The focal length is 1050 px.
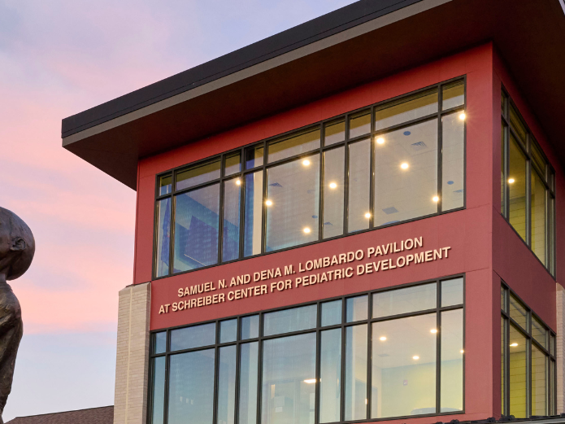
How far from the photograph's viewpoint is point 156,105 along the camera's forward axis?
23.5 m

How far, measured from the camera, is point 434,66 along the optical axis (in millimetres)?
20944

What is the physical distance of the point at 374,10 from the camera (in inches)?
777

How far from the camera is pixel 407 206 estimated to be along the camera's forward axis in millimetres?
20784

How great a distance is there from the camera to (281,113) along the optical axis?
23.4 m

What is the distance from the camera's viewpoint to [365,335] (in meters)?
20.6

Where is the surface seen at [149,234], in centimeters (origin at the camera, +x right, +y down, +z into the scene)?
(-321, 56, 2544)

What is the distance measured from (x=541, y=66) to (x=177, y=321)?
9.79 metres

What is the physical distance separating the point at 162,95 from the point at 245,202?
298 cm

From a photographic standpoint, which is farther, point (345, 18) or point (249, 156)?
point (249, 156)

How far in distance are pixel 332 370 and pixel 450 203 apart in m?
4.11

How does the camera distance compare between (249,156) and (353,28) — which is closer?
(353,28)

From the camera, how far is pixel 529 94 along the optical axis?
22179 millimetres

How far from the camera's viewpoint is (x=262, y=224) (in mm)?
23182

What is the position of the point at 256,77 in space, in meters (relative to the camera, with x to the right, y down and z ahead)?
(-0.54, -2.77, 21.90)

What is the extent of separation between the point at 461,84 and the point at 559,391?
7.41 metres

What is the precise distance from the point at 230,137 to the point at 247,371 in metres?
5.47

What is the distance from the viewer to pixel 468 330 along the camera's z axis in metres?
19.0

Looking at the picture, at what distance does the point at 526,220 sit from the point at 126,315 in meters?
9.74

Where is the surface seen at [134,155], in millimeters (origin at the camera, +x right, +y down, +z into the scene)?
(-3653, -1377, 26045)
